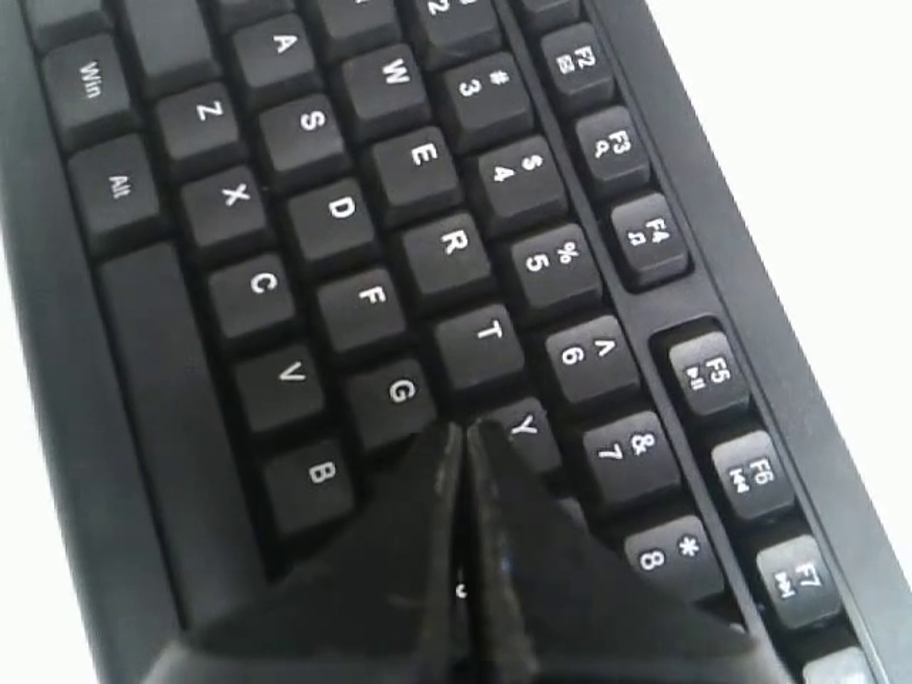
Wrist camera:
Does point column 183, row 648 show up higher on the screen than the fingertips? No
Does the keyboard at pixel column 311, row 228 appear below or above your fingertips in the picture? Above
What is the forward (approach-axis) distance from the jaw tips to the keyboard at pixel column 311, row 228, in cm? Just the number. 3.1
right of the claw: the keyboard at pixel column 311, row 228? No
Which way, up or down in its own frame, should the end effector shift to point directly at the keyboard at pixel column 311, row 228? up
